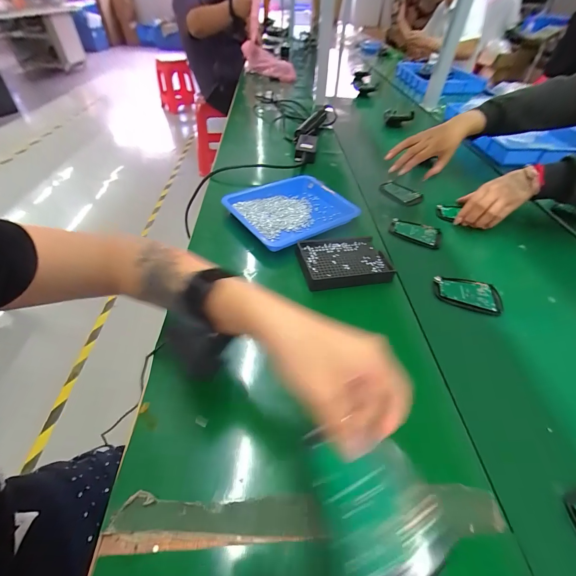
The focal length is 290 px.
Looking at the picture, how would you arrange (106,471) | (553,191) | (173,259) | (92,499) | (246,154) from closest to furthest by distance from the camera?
(173,259)
(92,499)
(106,471)
(553,191)
(246,154)

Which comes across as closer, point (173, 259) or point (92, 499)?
point (173, 259)

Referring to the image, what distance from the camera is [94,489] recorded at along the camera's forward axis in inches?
14.24

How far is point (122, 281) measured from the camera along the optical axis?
277 mm

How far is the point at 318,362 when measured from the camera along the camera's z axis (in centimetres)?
18.1

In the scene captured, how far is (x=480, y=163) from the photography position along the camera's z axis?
78.2 centimetres

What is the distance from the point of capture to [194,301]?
0.824 feet

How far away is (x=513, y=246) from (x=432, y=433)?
41.6 centimetres

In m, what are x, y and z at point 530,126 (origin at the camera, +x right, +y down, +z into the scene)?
(0.590, -0.394, 0.695)

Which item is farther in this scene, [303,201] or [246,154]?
[246,154]

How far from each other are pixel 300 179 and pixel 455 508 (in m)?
0.564

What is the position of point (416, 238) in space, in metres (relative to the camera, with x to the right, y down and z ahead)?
(0.247, -0.095, 0.547)

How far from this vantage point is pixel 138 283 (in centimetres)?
27.3

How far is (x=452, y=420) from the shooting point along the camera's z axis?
563 millimetres

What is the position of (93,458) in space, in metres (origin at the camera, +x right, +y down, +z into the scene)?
(-0.277, 0.243, 0.406)

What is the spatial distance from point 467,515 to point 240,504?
7.85 inches

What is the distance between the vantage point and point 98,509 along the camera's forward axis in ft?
1.110

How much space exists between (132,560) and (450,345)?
57.5 centimetres

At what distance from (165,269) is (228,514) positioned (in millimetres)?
216

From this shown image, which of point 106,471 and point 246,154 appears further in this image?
point 246,154

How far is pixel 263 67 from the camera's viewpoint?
1369 millimetres

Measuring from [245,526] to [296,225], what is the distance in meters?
0.433

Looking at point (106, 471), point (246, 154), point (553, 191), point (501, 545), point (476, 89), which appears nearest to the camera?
point (501, 545)
